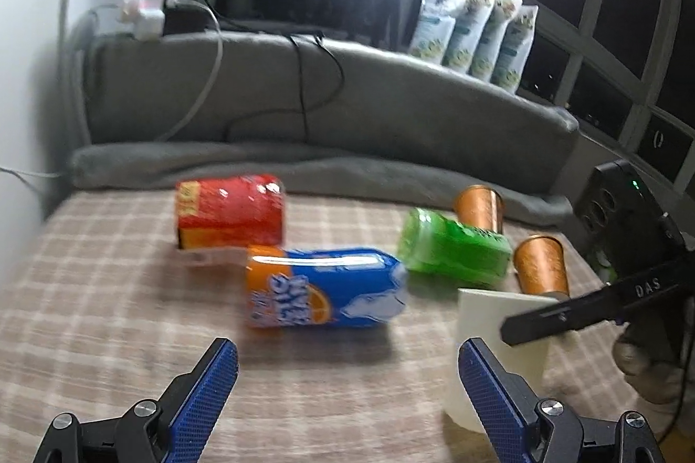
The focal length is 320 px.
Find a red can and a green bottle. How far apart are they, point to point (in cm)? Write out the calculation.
Red can: at (219, 212), depth ≈ 24.6 cm
Green bottle: at (434, 243), depth ≈ 30.8 cm
Gap across the image ≈ 19.1 cm
Depth gap = 30.8 − 24.6 = 6.2 cm
Straight-line distance = √(gap across the image² + depth gap²) = √(19.1² + 6.2²) = 20.1 cm
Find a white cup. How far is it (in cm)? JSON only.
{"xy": [484, 309], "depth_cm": 18.6}
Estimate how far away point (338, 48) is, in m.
0.352
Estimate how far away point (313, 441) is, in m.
0.189
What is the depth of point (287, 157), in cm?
41.0
